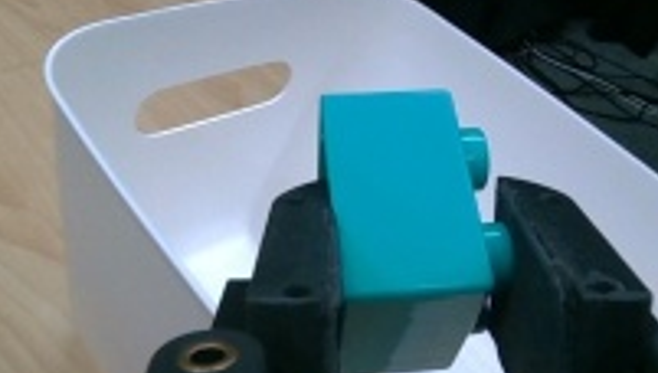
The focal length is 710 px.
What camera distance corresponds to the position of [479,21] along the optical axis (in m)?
1.696

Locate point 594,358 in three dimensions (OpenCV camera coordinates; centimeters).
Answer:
(2.8, 1.8, 7.3)

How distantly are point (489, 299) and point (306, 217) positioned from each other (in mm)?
28

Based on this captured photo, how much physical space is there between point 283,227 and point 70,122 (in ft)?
0.507

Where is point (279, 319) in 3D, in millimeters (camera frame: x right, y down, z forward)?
(-5, 13, 72)

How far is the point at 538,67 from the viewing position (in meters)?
1.997

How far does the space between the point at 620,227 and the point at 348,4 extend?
0.522 feet

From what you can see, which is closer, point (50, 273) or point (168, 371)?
point (168, 371)

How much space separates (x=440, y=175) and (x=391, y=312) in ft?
0.069

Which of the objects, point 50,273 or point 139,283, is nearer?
point 139,283

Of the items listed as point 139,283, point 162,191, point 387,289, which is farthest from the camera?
point 162,191

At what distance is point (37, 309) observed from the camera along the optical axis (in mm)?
341

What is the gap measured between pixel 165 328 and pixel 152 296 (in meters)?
0.011

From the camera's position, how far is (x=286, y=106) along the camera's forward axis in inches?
14.15

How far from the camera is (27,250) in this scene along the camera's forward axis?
365 mm

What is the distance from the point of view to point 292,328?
0.072 metres

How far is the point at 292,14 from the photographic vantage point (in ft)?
1.064

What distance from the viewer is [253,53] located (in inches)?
12.71

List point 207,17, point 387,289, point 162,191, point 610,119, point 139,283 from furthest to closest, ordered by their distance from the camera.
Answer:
point 610,119 > point 162,191 > point 207,17 > point 139,283 > point 387,289

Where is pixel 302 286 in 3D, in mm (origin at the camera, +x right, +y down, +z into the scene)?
(-3, 10, 75)

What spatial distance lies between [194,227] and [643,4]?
2082 millimetres

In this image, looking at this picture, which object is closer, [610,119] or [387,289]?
[387,289]

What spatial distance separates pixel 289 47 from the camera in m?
0.335
